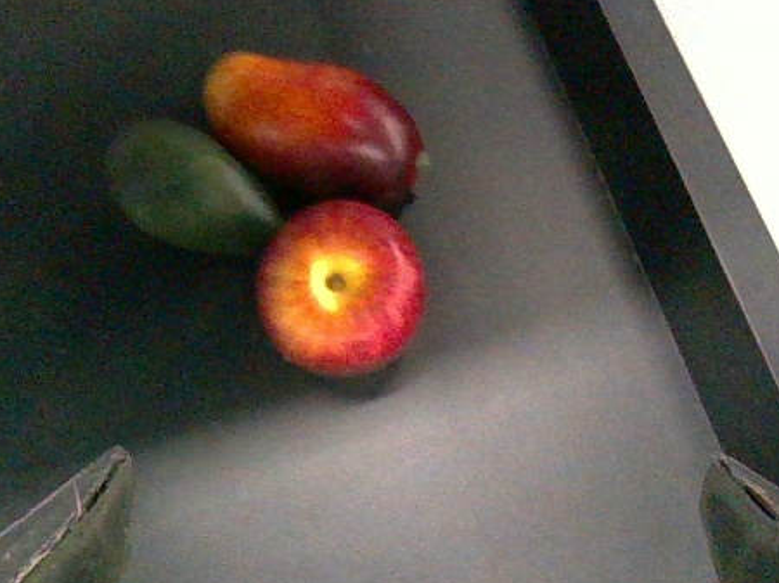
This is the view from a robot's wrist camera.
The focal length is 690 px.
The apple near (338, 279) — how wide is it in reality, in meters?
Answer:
0.072 m wide.
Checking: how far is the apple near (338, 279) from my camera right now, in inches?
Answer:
That's 11.5 in.
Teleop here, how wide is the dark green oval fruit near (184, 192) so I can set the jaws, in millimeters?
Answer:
Something like 53 mm.
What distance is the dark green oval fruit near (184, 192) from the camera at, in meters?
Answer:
Roughly 0.321 m.
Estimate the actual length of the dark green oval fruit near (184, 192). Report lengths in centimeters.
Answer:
Probably 8.3 cm.
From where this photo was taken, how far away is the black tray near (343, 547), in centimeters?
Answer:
Maybe 33.0 cm.
